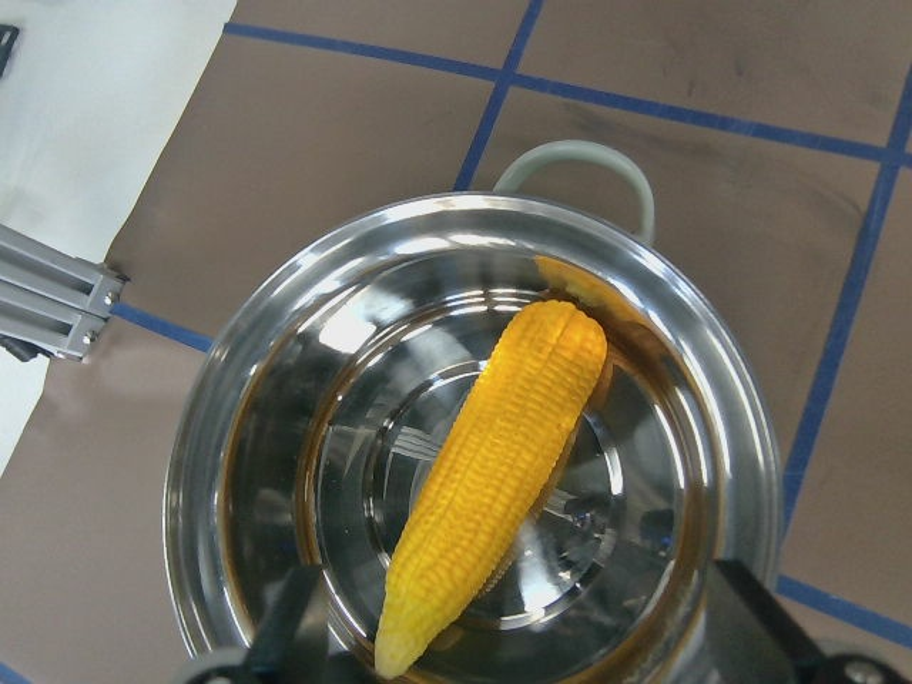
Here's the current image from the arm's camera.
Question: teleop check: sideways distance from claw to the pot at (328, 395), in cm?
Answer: Left: 8.0 cm

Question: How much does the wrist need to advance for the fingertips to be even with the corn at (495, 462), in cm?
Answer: Approximately 12.9 cm

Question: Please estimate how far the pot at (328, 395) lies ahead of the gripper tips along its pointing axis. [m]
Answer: Approximately 0.183 m

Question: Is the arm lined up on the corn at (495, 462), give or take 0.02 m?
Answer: Yes

